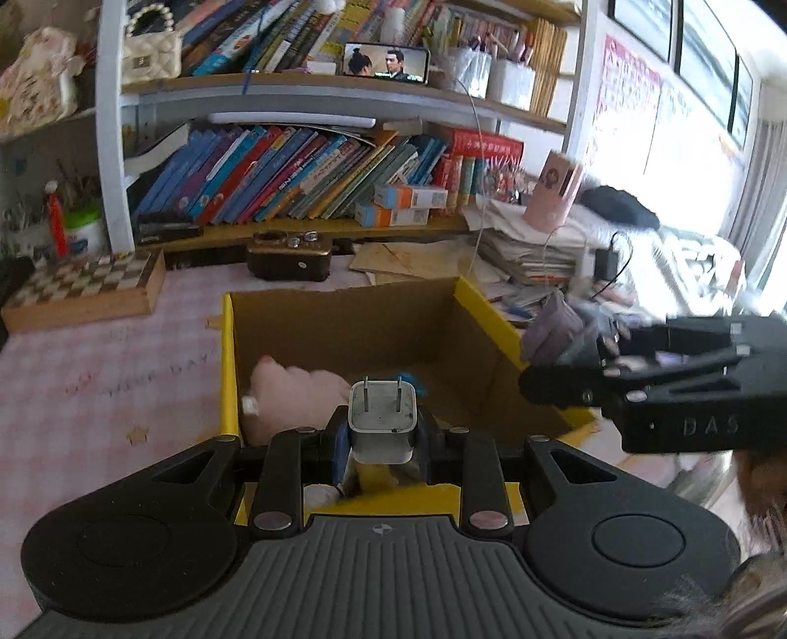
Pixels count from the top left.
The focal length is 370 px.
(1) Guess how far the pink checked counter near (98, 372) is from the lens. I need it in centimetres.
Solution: 34.6 cm
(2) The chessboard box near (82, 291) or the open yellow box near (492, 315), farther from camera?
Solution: the chessboard box
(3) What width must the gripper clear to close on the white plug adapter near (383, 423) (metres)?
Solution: 0.024 m
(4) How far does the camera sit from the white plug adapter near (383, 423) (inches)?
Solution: 4.8 in
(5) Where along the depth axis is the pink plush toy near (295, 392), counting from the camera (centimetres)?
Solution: 28.0 cm
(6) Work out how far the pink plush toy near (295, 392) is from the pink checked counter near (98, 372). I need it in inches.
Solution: 11.1 in
